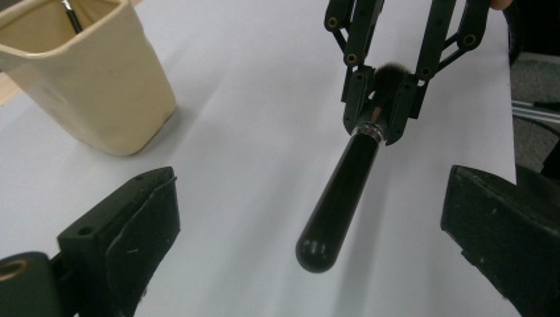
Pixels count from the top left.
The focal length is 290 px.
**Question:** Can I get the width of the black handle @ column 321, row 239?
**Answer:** ~1.5 centimetres

